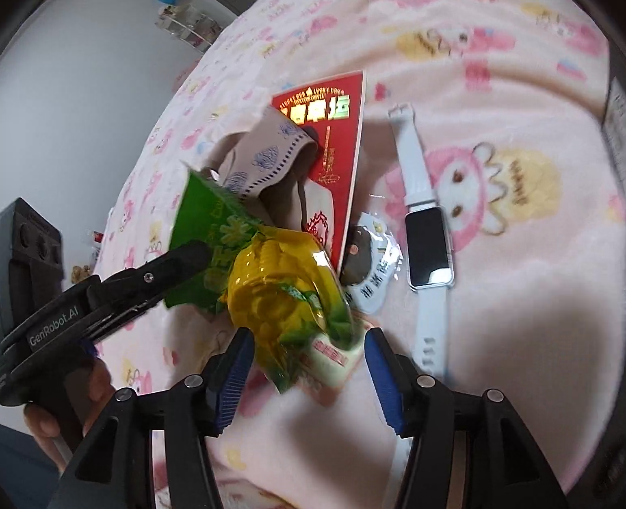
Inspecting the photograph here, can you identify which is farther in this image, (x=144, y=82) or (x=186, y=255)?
(x=144, y=82)

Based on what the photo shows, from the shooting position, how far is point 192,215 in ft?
0.45

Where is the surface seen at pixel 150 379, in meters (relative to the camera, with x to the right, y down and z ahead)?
(-0.186, 0.140, 0.215)

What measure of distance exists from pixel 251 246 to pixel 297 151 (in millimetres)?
64

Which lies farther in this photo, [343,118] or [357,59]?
[357,59]

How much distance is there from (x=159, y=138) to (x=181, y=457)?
69.6 centimetres

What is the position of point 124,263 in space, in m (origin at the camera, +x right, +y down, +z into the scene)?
(-0.345, 0.012, 0.363)

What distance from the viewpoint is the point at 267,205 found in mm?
160

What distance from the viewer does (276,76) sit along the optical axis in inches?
9.81

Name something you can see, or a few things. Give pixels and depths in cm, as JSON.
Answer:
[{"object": "beige sock", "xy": [267, 160], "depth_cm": 14.9}, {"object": "white smartwatch", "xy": [426, 233], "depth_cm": 11.7}, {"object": "red card", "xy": [332, 144], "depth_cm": 13.7}, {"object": "small round sachet", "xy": [369, 266], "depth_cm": 12.9}]

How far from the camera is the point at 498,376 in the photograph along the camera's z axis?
0.07 meters

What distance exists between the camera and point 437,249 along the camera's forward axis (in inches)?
4.37

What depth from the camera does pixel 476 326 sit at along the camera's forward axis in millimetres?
87

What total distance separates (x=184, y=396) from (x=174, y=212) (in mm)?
244

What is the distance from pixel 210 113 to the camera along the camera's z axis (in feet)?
1.14

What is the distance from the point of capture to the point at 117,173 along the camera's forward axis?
1328mm

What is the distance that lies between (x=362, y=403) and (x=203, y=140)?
0.33 m
